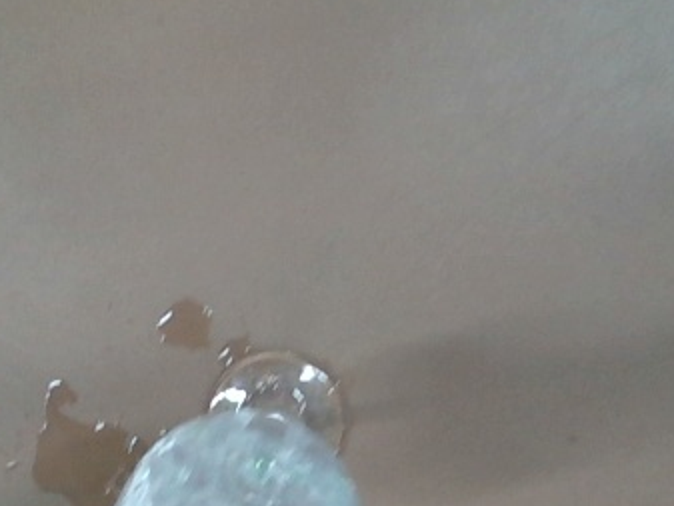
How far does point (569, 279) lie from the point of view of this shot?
37.3 centimeters.
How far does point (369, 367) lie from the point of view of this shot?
37.7 centimeters.
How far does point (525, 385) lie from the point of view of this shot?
37.6 centimeters.
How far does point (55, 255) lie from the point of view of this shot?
37.7 centimeters.
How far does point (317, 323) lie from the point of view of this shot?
37.6 centimeters.
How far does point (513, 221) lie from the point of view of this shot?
37.2 centimeters.
